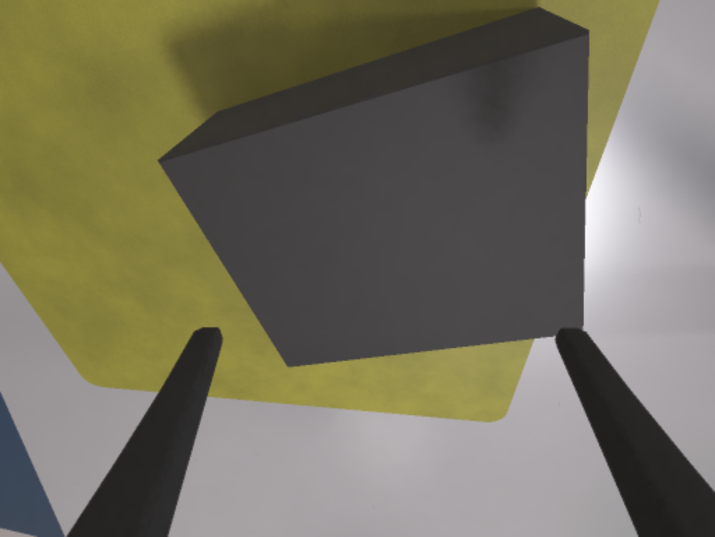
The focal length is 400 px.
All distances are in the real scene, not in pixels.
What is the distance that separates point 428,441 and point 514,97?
0.33 metres

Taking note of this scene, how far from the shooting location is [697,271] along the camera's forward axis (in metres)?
0.23

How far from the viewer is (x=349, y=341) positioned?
0.686 ft

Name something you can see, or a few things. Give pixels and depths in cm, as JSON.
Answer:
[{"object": "box", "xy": [405, 196], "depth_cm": 15.4}]

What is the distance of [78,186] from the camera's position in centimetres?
24.4

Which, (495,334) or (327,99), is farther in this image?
(495,334)

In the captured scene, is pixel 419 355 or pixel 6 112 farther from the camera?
pixel 419 355

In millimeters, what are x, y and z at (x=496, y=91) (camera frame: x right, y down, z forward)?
(44, -56, 128)

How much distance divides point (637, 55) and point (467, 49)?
0.09m

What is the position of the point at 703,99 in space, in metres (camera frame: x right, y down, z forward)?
(0.153, -0.074, 0.178)

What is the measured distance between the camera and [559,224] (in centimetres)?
15.4

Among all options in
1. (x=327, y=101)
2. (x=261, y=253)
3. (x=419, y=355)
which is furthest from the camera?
(x=419, y=355)

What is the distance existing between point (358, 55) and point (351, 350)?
0.14 meters

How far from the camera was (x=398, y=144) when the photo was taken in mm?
142

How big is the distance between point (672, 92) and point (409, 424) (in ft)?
0.98

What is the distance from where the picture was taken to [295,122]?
141 mm

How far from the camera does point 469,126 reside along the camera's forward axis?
135 millimetres

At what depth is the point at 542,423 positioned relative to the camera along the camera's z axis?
339 mm
